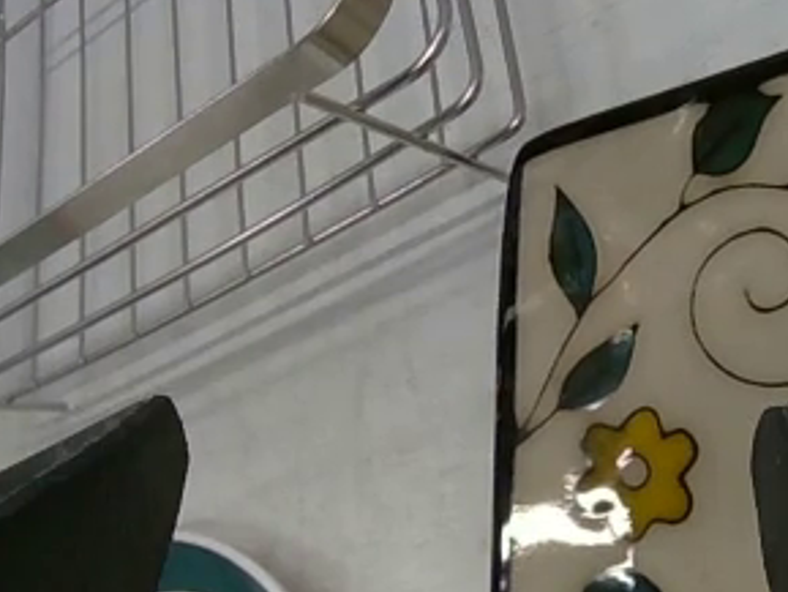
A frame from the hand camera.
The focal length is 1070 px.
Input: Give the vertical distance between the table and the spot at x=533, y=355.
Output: 1.5 cm.
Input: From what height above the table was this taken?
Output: 25.8 cm.
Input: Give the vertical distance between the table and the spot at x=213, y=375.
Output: 0.0 cm.
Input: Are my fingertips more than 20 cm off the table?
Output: No.
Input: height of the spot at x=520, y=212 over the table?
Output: 1.6 cm.
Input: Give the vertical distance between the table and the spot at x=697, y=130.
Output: 1.6 cm.
